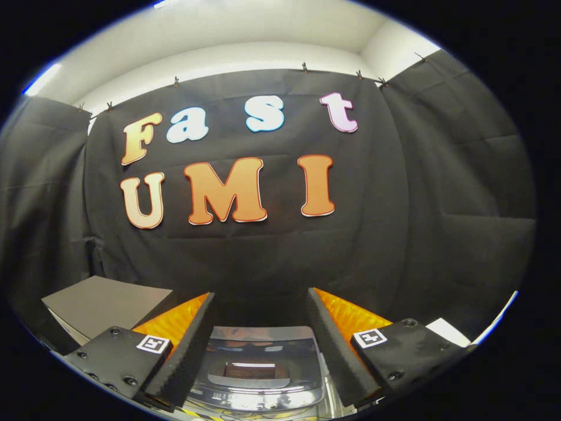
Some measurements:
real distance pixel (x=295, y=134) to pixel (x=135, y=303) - 100 cm
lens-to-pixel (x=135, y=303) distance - 33 cm
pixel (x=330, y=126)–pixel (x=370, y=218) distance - 59 cm
